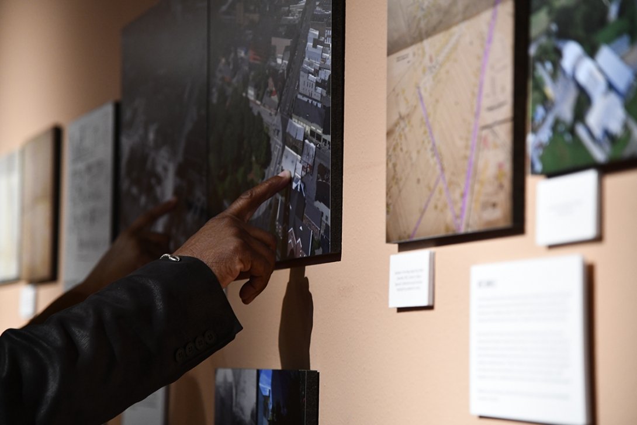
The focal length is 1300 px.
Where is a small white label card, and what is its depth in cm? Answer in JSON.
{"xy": [568, 208], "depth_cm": 163.7}
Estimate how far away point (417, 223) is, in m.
1.856
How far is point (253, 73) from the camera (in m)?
2.304
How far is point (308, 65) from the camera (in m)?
2.118
